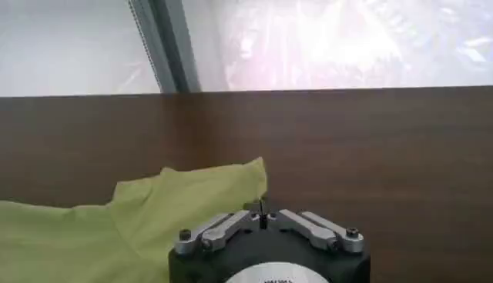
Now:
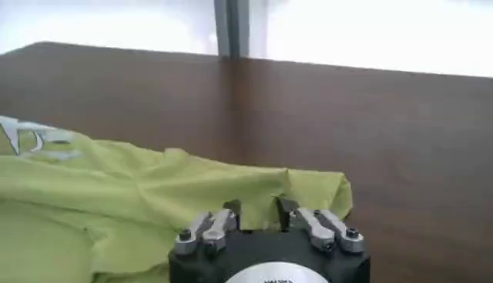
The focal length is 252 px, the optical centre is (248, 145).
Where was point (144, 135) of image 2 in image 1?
out of view
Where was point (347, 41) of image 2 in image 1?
[322, 43]
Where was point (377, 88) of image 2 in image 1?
[381, 121]
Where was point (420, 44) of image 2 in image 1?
[415, 35]
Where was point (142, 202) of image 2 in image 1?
out of view
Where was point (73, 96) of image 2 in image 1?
out of view
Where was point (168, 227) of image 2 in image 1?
out of view
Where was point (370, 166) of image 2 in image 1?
out of view
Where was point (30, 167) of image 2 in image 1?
out of view
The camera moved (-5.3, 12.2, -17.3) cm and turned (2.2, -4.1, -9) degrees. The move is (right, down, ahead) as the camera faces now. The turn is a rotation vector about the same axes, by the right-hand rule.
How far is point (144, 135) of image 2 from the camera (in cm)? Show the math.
Same point in image 1: out of view, so can't triangulate
Depth ~ 37.4 cm
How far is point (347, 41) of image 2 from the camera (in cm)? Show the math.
Same point in image 1: (322, 43)
Lens distortion: small
Corrected for the turn = (322, 43) rotated by (-2.2, 4.1, 9) degrees = (355, 66)
Disparity in y = 66 - 41 = 25 px
Pixels from centre = 66 - 145 = -79 px
Depth = (focal length * move down - pixels from centre * move ahead) / disparity = (252 * 12.2 - (-79) * (-17.3)) / 25 = (3074.4 - 1366.7) / 25 = 1707.7 / 25 = 68.3 cm
